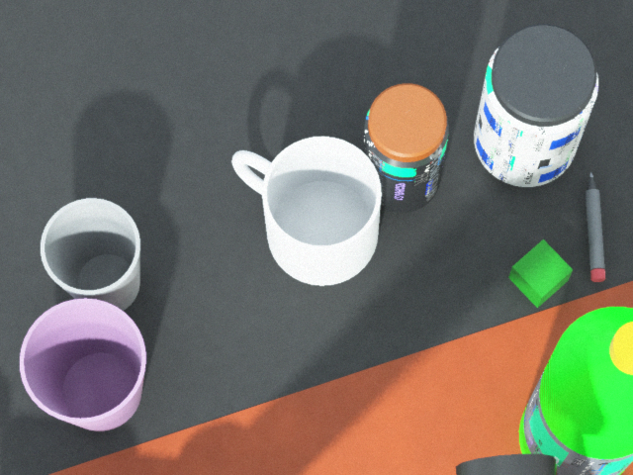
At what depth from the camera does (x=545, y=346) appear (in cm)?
148.2

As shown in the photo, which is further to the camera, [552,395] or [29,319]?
[29,319]

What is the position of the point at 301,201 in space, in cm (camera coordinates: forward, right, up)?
(151.3, -1.2, 2.9)

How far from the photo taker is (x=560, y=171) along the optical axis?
4.928ft

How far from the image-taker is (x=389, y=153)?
1386mm

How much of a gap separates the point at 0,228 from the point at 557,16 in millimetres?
482

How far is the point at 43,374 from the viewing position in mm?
1420

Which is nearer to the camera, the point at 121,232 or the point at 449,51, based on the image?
the point at 121,232

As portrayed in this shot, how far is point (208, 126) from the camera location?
5.039 ft

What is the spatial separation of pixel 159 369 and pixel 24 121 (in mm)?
234

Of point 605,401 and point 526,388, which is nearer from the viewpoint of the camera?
point 605,401

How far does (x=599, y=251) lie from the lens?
149.2 cm

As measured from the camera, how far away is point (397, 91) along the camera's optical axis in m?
1.395

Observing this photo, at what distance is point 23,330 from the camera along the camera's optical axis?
1491 mm

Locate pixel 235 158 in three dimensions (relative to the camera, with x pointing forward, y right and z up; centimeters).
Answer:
(145.0, -6.1, 6.0)

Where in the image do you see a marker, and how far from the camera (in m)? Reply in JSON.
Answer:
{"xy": [594, 232], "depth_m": 1.497}

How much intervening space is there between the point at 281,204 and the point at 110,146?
14.6 cm

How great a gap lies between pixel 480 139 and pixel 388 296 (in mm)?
142

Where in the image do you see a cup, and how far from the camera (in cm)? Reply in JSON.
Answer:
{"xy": [84, 364], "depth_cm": 147.9}
